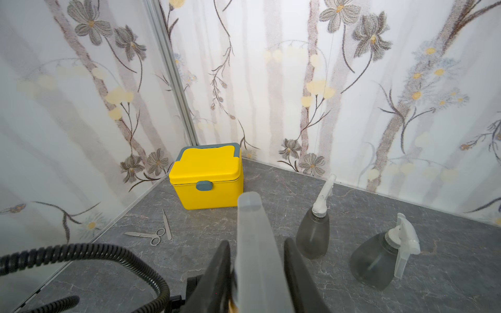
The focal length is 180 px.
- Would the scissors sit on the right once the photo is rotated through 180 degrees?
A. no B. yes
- B. yes
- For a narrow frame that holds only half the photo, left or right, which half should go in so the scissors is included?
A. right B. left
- B. left
